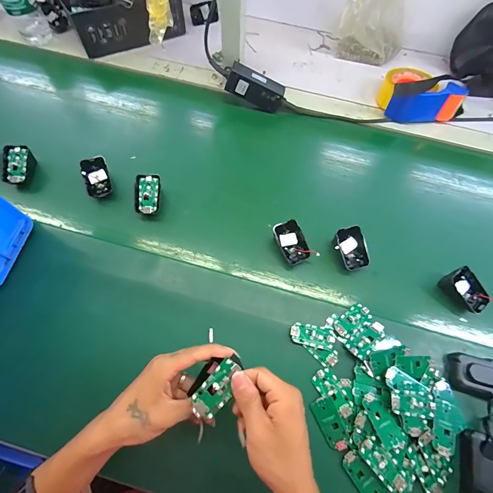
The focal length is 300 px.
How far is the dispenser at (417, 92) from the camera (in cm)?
62.8
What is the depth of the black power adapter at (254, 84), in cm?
61.2
